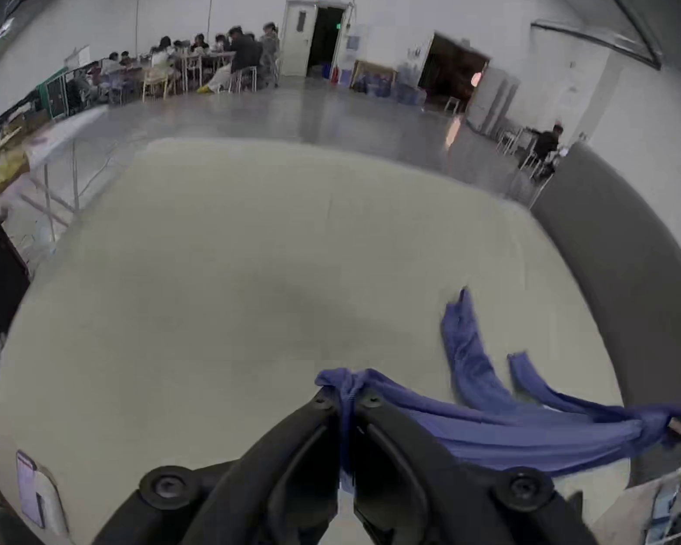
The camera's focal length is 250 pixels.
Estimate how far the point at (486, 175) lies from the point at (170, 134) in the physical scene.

3.94 m

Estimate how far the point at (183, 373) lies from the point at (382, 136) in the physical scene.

3.25 m

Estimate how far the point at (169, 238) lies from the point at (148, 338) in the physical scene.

0.27 m

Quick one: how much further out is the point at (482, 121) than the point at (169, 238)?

4.10 m

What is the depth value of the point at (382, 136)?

2.84 m

